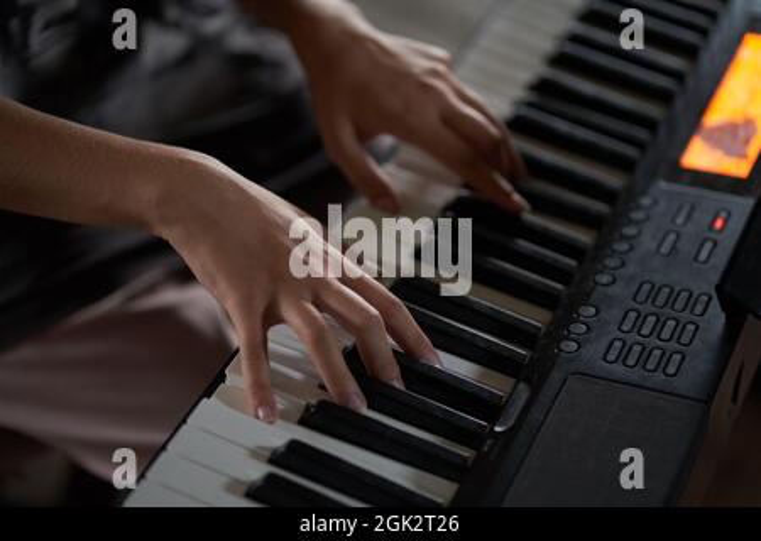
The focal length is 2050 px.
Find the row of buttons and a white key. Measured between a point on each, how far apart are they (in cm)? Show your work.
Row of buttons: pixel (672, 298), depth ~ 104.8 cm
White key: pixel (286, 430), depth ~ 97.0 cm
Difference across the image ~ 20.3 cm
Depth difference = 104.8 - 97.0 = 7.8 cm
Straight-line distance = sqrt(difference across the image**2 + depth difference**2) = sqrt(20.3**2 + 7.8**2) = 21.7 cm
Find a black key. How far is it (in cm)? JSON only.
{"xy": [383, 440], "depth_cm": 96.6}
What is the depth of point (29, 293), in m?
1.14
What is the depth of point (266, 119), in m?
1.26
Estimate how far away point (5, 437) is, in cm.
114.6
